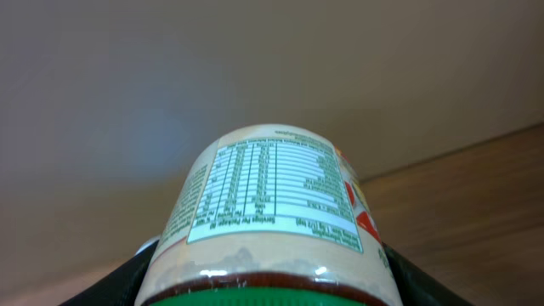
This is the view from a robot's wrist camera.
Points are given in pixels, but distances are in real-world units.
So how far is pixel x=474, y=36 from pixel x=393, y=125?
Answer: Approximately 0.119 m
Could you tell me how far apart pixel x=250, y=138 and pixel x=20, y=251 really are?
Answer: Approximately 0.344 m
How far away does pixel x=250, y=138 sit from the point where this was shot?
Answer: Approximately 0.089 m
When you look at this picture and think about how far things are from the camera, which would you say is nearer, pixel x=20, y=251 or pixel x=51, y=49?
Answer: Pixel x=51, y=49
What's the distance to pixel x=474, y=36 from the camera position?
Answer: Approximately 0.278 m
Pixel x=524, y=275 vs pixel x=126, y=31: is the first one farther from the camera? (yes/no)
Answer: Yes
